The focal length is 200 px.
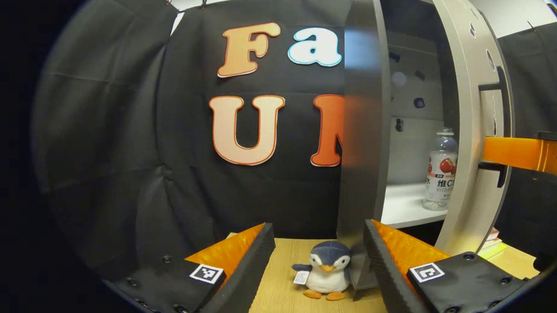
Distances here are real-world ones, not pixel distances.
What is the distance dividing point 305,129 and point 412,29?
592 mm

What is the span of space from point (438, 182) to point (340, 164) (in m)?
0.407

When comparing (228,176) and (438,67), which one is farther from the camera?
(228,176)

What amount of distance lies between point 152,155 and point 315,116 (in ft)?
2.410

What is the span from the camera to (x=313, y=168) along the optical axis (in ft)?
2.350

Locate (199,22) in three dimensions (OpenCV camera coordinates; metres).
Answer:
(-0.476, -0.772, 0.736)

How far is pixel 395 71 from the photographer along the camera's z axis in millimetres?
500

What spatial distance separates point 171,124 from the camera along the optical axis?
30.59 inches

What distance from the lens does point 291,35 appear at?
0.684 m

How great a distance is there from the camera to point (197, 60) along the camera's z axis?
2.505ft

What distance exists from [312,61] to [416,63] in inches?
16.40

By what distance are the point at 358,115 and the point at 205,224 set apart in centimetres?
87.8

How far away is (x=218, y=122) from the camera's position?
0.763 m

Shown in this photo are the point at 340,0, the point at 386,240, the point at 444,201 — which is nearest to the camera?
the point at 386,240

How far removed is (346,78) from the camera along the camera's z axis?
0.525 m

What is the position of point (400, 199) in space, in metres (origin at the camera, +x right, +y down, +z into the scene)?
(0.287, 0.129, 0.392)

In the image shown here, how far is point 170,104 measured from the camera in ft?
2.513

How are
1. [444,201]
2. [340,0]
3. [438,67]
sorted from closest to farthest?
1. [444,201]
2. [438,67]
3. [340,0]

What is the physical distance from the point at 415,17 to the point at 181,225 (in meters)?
1.331

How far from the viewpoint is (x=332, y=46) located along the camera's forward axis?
0.676 meters

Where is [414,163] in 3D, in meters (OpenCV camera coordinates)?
(0.441, 0.038, 0.521)

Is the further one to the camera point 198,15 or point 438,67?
point 198,15
